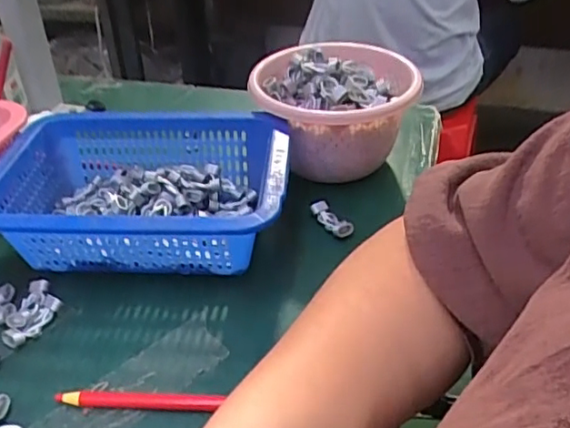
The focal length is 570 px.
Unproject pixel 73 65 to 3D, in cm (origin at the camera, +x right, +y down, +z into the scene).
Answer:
(-64.5, -45.2, 170.9)

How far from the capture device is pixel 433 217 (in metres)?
0.311

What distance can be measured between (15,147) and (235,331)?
0.224 meters

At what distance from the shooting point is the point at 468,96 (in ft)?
3.987

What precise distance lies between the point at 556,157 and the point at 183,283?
26.6 centimetres

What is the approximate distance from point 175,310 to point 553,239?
9.92 inches

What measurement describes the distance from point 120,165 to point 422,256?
0.936 feet

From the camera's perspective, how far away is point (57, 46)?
168.2 centimetres

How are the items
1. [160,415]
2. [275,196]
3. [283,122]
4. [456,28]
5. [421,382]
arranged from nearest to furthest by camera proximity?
[421,382] → [160,415] → [275,196] → [283,122] → [456,28]

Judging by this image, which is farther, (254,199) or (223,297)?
(254,199)

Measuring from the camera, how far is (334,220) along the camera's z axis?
1.545 feet

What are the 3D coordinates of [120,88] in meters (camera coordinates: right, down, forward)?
(-0.193, -0.147, 0.662)

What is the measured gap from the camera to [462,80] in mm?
1207

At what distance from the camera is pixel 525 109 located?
200.4cm

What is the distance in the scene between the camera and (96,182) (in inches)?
18.90

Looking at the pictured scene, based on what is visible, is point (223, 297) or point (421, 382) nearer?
point (421, 382)

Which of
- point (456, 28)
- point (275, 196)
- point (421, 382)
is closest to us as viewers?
point (421, 382)

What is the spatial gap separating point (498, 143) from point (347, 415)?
1.825m

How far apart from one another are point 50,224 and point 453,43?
0.926 m

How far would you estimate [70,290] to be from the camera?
41.6cm

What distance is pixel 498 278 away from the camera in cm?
27.4

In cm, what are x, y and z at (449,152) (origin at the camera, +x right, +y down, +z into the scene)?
(32.6, -12.2, 114.5)

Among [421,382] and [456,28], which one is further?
[456,28]
